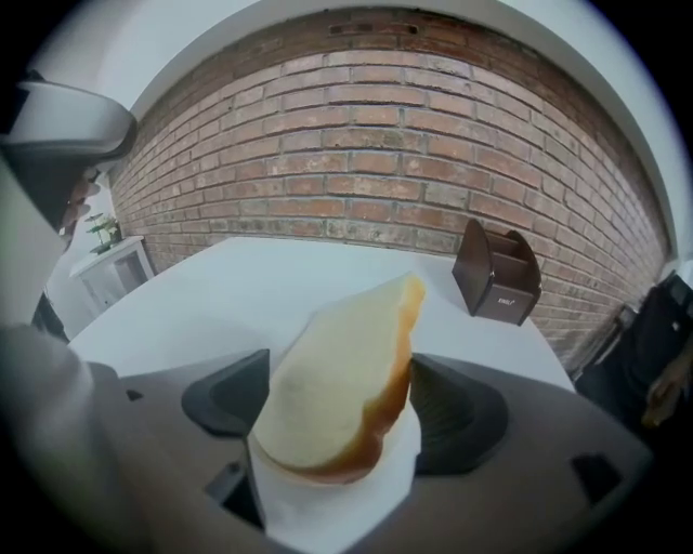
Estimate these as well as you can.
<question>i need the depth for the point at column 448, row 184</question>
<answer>I'd say 319 millimeters.</answer>
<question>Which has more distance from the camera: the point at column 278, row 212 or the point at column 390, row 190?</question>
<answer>It would be the point at column 278, row 212.</answer>
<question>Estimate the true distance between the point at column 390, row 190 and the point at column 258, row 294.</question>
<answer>Straight line: 364 millimeters.</answer>
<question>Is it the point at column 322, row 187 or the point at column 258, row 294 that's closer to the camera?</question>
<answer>Should be the point at column 258, row 294.</answer>
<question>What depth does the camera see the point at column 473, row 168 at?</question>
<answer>That's 284 millimeters.</answer>
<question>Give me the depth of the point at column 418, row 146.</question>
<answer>Its depth is about 296 millimeters.</answer>
